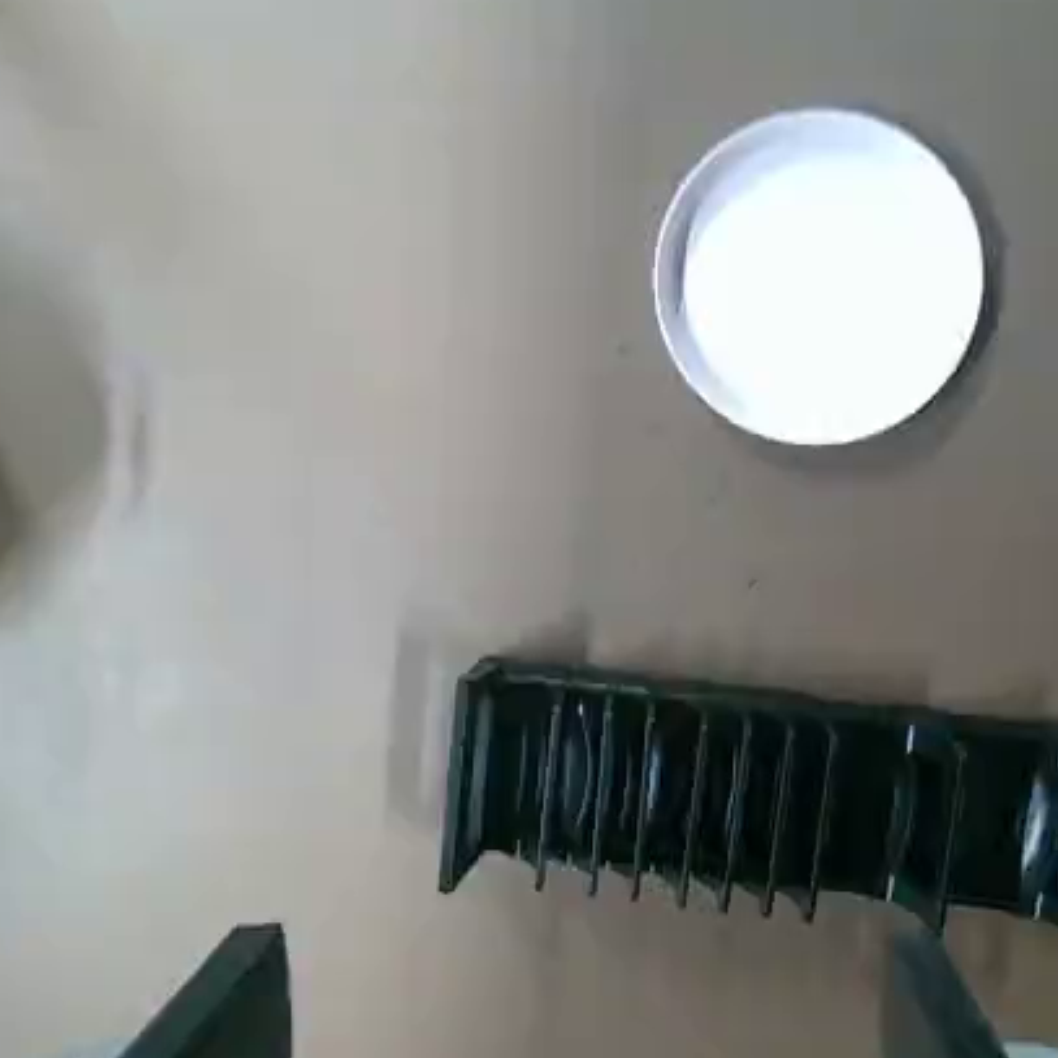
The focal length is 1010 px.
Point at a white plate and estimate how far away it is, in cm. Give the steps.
Position in the image: (820, 256)
Edge pixels: (820, 110), (820, 443)
Size in pixels = 443 − 110 = 333 px
True size ≈ 18.7 cm
Depth = focal length × true size ÷ size in pixels = 1010 × 18.7 ÷ 333 = 56.7 cm
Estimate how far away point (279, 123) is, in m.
0.590
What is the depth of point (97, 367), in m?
0.606
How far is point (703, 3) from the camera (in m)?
0.574
